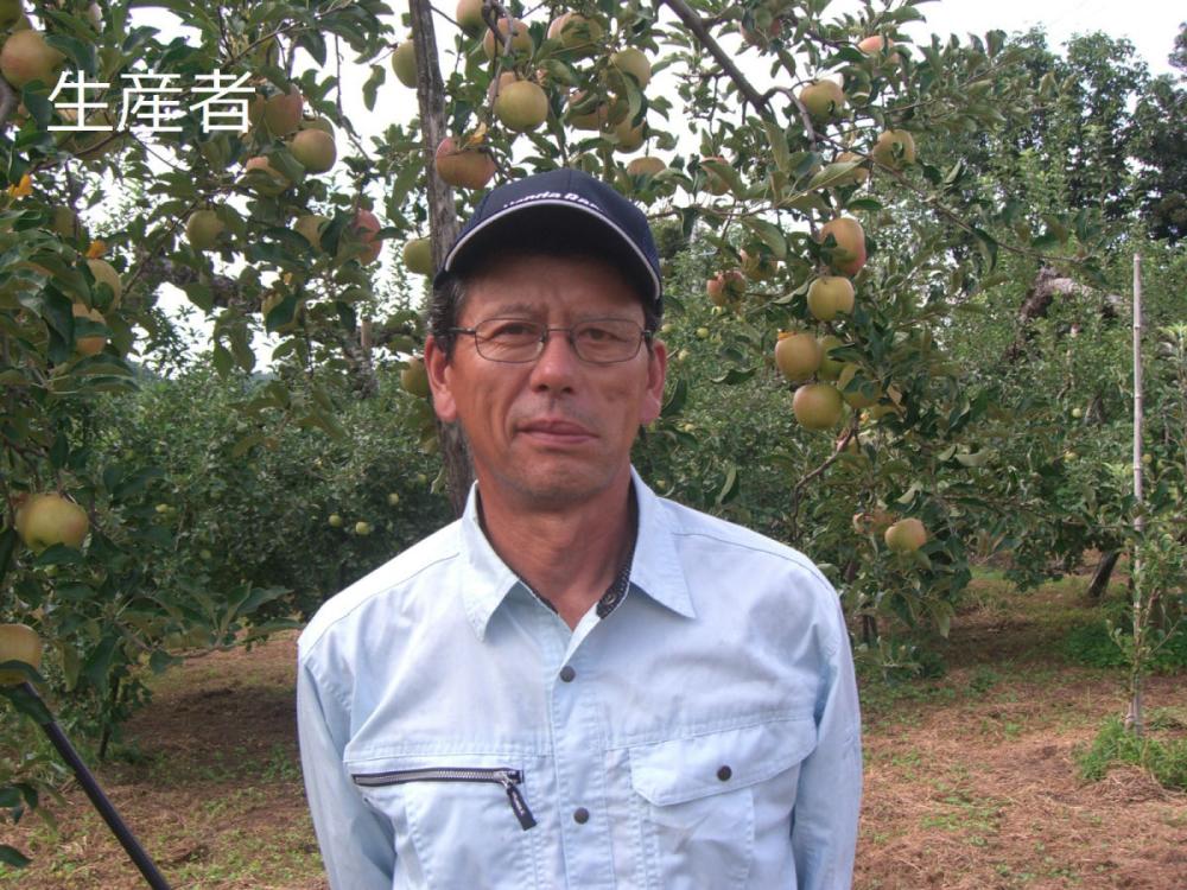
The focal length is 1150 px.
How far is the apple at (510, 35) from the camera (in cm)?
185.9
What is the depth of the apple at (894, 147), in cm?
199.6
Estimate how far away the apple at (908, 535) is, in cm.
194.8
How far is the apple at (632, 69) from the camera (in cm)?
193.1
